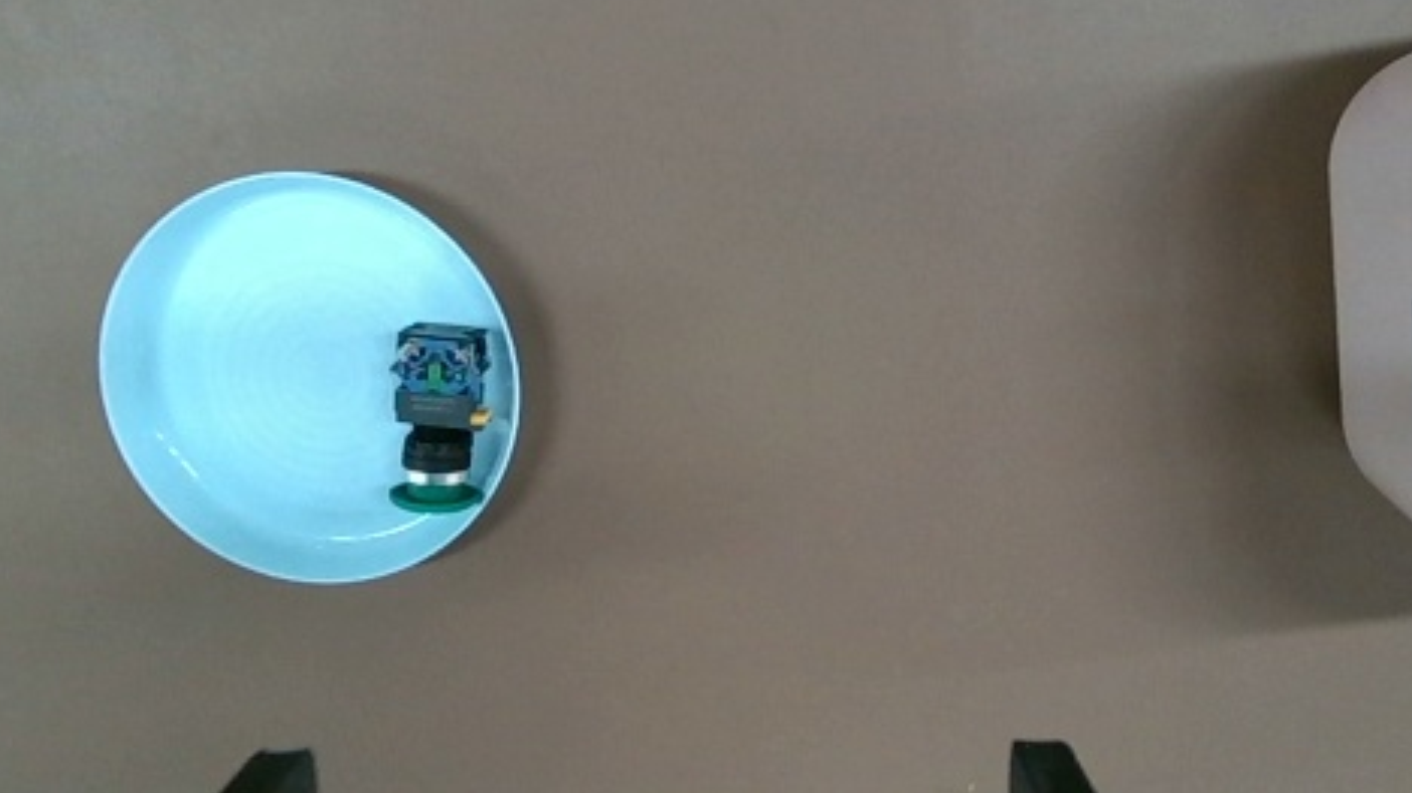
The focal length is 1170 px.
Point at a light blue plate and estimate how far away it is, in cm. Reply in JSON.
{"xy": [263, 300], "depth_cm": 51.9}
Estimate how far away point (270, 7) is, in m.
0.495
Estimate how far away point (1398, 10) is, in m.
0.478
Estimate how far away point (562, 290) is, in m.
0.515
